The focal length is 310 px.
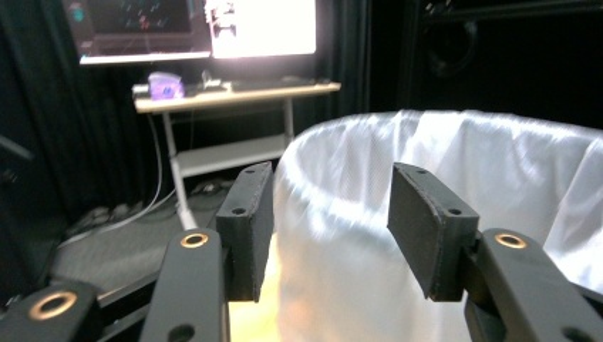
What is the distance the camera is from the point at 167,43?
155.1 centimetres

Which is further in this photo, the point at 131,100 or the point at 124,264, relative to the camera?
the point at 131,100

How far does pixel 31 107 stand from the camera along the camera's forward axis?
153.6cm

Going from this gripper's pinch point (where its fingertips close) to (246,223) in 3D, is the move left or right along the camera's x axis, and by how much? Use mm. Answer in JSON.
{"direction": "left", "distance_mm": 23}

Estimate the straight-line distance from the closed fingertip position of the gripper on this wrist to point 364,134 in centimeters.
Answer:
20.2

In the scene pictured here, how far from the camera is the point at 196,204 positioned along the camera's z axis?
198.4cm

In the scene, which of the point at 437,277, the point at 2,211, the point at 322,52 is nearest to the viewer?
the point at 437,277

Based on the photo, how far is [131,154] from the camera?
6.035ft

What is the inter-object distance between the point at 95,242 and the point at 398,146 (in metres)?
1.851

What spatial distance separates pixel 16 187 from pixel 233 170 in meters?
1.189

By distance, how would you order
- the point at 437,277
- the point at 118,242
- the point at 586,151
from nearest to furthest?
the point at 437,277
the point at 586,151
the point at 118,242

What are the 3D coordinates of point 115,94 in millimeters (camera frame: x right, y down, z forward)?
(-1035, -426, 1707)

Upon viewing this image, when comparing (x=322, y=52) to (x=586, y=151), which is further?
(x=322, y=52)

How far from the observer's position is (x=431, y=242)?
76mm

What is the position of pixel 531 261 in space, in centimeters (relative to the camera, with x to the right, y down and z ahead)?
(4.6, 1.8, 6.1)

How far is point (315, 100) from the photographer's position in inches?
88.27

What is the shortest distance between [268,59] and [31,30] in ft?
3.883

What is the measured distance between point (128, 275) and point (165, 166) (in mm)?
722

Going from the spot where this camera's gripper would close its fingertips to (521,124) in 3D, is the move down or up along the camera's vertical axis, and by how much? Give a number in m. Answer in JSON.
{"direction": "up", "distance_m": 0.048}

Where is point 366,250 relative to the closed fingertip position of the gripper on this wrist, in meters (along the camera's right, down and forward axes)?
(0.018, 0.026, 0.019)

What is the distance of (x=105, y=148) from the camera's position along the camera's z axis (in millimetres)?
1772

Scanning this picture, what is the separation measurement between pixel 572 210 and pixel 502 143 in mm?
74

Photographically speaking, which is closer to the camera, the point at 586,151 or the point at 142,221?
the point at 586,151

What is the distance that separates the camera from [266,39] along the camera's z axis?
1778 millimetres

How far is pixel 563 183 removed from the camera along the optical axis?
24.5 cm

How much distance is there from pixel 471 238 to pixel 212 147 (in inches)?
80.77

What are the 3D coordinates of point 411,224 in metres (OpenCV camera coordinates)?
(0.032, 0.015, 0.089)
